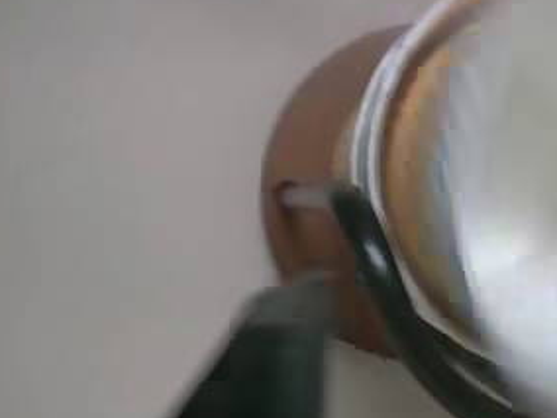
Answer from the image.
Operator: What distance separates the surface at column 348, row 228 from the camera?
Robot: Estimated at 4.4 in.
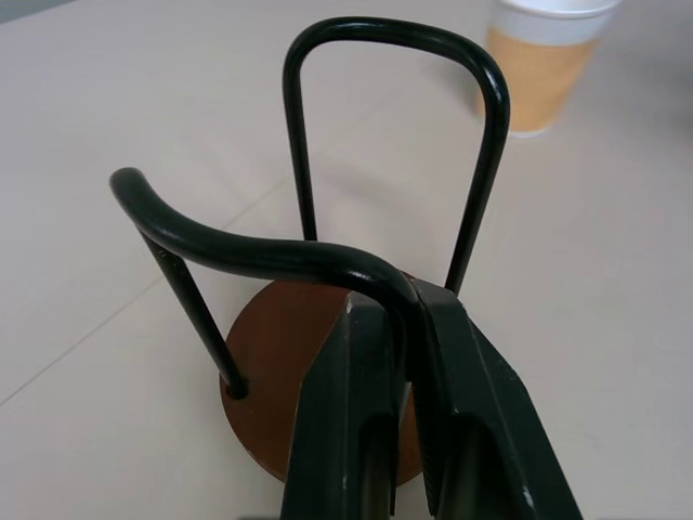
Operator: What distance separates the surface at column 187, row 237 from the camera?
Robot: Estimated at 2.6 in.
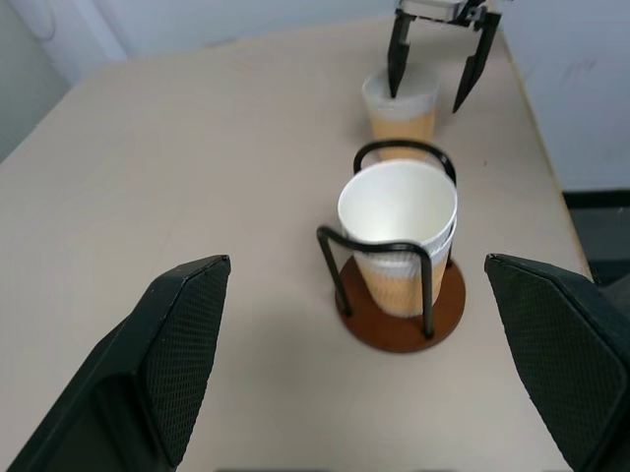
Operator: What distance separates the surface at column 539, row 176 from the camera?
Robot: Estimated at 14.2 in.
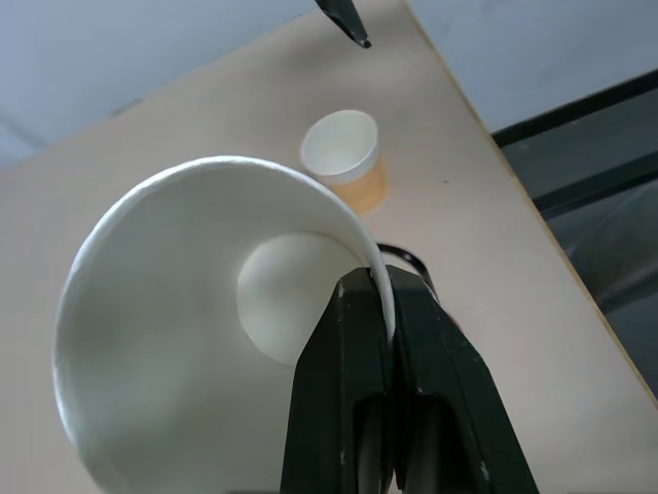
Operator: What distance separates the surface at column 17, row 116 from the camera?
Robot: Estimated at 32.2 in.
